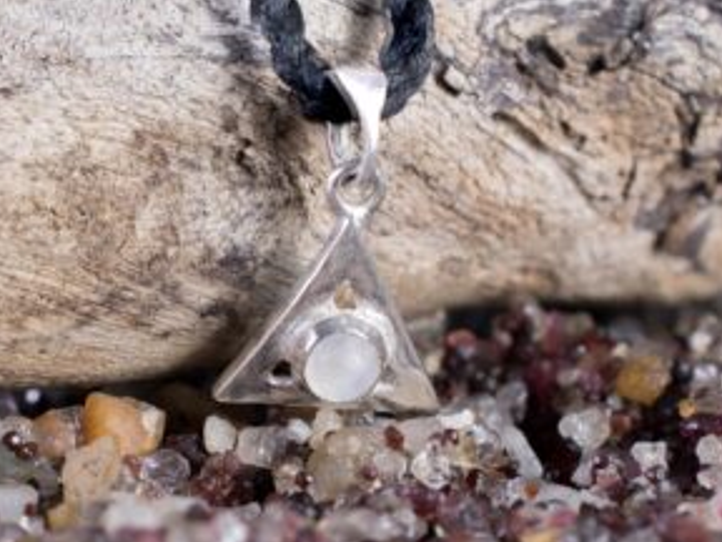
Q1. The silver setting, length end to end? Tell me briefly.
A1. Somewhere around 0.023 meters.

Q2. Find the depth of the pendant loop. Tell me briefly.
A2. Maybe 0.153 meters.

